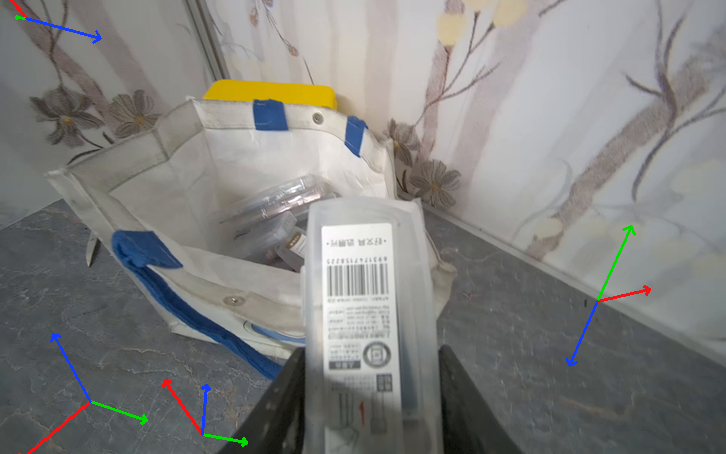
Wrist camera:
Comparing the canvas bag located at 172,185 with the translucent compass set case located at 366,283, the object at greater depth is the canvas bag.
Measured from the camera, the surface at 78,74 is 44.2 centimeters away.
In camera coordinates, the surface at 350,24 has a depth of 41.4 centimeters.
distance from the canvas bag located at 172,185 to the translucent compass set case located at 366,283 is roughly 28.0 centimeters
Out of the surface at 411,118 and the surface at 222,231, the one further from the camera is the surface at 411,118.
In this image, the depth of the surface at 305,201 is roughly 36.9 centimeters.
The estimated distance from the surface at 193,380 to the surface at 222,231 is 17.5 centimeters.
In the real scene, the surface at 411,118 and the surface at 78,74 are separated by 58.2 centimeters, point to point.
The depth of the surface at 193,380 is 31.8 centimeters.
